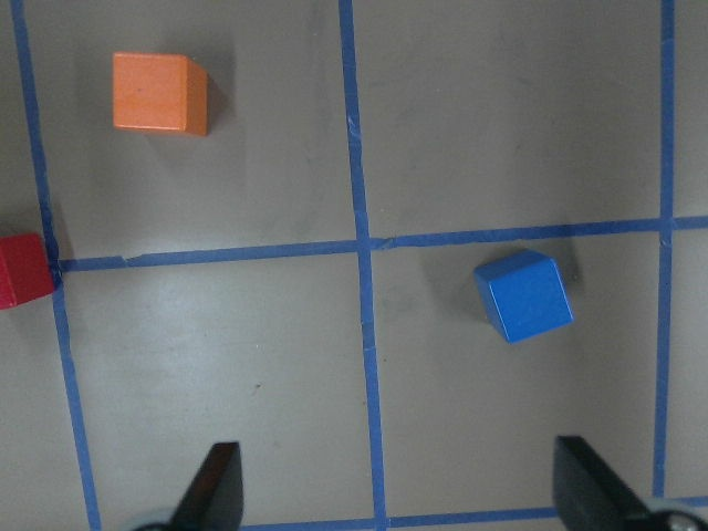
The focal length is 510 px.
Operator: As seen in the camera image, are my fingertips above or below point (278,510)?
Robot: Above
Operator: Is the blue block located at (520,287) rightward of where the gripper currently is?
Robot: Yep
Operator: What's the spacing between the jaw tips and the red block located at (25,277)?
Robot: 33.6 cm
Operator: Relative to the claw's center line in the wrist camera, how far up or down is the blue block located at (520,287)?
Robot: 2.1 cm up
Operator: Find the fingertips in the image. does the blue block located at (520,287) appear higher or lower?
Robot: Higher
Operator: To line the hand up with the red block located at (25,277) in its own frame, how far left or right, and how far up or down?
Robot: 25.4 cm left; 2.5 cm up
